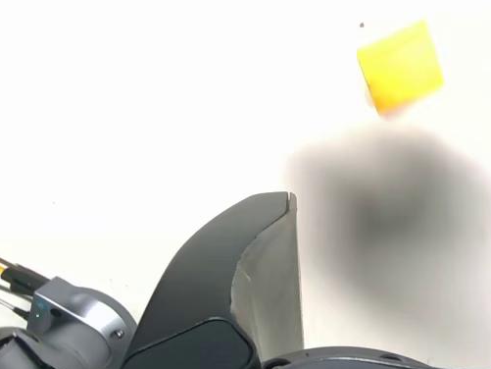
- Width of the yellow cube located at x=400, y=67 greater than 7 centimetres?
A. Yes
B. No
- B.
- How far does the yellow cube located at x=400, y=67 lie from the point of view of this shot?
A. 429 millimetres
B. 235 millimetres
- B.
